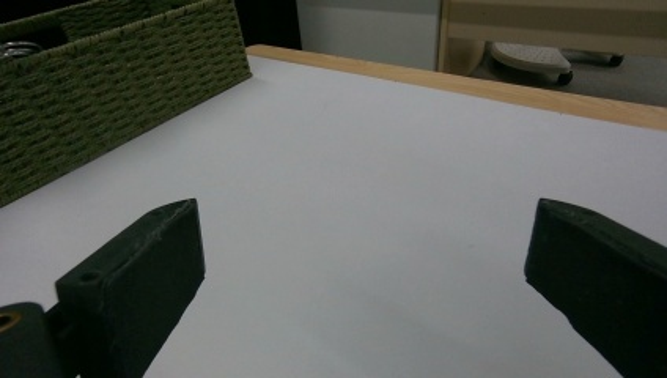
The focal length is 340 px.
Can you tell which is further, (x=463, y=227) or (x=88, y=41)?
(x=88, y=41)

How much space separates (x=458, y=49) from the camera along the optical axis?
1558 millimetres

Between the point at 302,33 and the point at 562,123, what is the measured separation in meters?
1.643

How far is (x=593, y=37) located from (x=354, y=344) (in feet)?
4.660

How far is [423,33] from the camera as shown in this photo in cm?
143.2

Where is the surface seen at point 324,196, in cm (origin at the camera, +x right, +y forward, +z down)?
(-0.7, 30.5, 0.7)

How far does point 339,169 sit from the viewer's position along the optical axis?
0.333 m

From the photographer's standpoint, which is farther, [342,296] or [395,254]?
[395,254]

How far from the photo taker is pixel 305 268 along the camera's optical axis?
0.248 meters

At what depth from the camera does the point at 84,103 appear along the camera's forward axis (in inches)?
14.72

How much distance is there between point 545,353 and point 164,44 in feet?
1.582

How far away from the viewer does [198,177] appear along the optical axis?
350mm

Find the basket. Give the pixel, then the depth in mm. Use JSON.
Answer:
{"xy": [118, 87], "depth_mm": 395}

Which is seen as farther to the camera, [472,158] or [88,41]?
[88,41]

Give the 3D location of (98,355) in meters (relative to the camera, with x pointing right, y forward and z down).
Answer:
(-0.041, 0.060, 0.029)

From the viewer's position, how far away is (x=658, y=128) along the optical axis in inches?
13.65

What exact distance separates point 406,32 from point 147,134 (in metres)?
1.319

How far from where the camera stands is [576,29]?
1.160 metres
